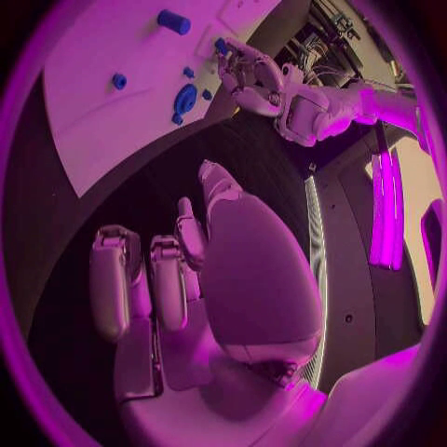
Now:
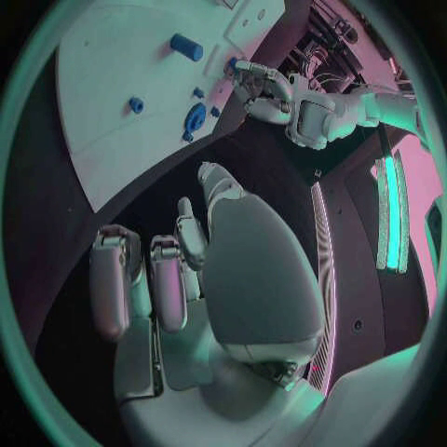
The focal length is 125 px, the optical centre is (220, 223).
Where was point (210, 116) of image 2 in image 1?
[202, 99]
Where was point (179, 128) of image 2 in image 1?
[168, 110]
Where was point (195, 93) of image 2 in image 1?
[185, 73]
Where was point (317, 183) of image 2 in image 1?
[311, 177]
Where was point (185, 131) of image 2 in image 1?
[175, 113]
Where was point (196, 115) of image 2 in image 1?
[187, 96]
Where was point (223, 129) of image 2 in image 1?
[215, 115]
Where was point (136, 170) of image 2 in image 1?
[122, 152]
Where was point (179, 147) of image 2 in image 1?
[168, 130]
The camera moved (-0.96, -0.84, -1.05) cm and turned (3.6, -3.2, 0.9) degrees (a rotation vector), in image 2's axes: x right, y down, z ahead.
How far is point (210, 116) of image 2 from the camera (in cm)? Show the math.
In image 1: (202, 99)
Lens distortion: too large to triangulate
Depth by eye ~ 30.9 cm
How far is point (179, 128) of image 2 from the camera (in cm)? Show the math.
In image 1: (168, 110)
Lens distortion: too large to triangulate
Depth by eye ~ 22.9 cm
